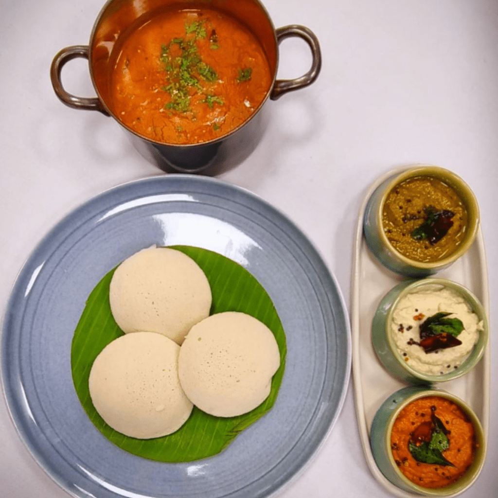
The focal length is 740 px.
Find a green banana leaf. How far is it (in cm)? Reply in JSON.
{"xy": [198, 423], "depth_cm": 53.8}
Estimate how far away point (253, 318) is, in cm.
53.6
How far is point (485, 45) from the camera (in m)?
0.599
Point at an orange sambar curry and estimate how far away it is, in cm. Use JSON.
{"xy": [188, 77], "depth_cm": 50.5}
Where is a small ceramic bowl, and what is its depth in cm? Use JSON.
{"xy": [382, 240], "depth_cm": 52.1}
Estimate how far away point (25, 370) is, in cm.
54.2
